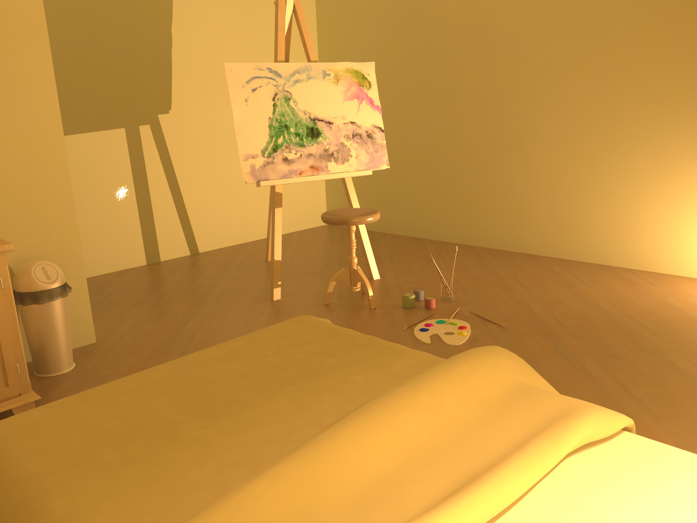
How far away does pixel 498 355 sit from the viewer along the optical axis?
1.65m

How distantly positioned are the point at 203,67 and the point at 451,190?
2285 millimetres

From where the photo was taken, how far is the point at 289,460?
1.16 meters

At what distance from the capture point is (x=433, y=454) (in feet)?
4.19

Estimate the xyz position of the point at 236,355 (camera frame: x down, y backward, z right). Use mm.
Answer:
(286, -1846, -342)

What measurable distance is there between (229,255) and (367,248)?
1.48m

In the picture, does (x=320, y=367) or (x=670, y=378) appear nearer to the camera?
(x=320, y=367)

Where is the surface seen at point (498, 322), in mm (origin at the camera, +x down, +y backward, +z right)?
(326, -3226, 802)

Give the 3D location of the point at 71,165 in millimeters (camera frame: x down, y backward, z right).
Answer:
(-687, -4335, -1992)

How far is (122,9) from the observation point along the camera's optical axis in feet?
14.5

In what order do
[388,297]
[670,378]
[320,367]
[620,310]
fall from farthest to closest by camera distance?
[388,297] > [620,310] > [670,378] > [320,367]

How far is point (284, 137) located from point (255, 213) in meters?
1.89

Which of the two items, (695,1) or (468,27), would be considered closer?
(695,1)

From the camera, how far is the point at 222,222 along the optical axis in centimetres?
531

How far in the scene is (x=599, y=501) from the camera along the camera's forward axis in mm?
1164

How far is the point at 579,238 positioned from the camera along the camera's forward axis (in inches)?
171

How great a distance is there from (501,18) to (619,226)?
1727 millimetres

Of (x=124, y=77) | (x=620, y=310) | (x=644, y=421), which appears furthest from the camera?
(x=124, y=77)

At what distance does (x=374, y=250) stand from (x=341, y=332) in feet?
9.97

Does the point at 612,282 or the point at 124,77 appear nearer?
the point at 612,282

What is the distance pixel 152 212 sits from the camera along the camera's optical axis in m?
4.83

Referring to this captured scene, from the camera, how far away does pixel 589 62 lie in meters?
4.03

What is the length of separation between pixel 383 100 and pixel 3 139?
3321 mm
